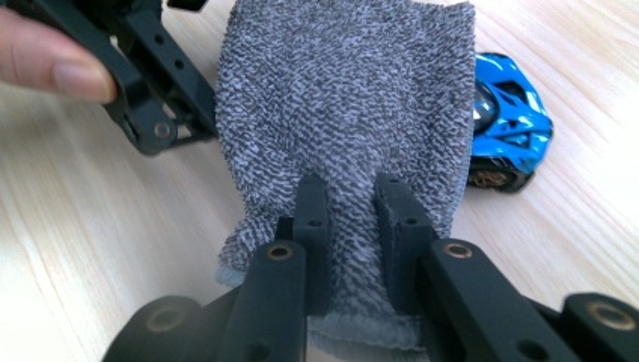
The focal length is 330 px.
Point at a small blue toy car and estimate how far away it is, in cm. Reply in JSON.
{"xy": [513, 124], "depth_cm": 15.7}
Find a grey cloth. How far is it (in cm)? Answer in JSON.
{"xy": [347, 79], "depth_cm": 11.9}
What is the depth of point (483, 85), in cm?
16.2
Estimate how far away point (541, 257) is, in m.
0.15
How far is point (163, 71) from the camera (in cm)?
12.2
